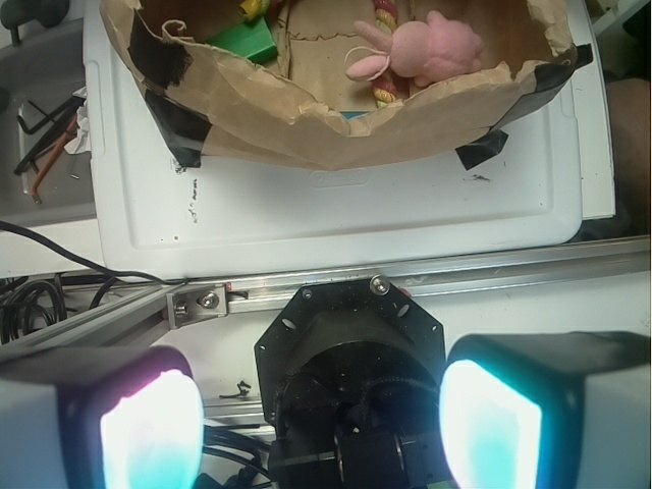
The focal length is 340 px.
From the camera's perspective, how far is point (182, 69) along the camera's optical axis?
5.85 inches

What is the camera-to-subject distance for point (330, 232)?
0.258 metres

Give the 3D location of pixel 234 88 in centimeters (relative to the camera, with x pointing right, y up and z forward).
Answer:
(-3.3, 7.2, 14.8)

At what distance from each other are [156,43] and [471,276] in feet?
0.823

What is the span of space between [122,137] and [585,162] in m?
0.377

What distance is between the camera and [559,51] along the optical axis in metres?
0.145

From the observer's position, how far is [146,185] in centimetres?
25.9

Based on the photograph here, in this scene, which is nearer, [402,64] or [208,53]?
[208,53]

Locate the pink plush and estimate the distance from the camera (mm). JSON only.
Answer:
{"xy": [428, 48], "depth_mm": 221}

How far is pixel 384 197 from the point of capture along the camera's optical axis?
0.848 feet

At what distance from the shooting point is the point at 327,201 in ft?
0.848

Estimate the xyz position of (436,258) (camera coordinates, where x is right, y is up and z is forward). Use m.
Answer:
(0.098, -0.007, 0.260)

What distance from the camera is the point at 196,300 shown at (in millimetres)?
250

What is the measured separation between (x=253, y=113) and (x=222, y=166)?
0.113 m

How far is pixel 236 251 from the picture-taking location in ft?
0.847

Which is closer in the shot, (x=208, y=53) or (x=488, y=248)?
(x=208, y=53)

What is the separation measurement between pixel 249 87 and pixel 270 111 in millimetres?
14

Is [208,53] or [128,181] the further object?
[128,181]
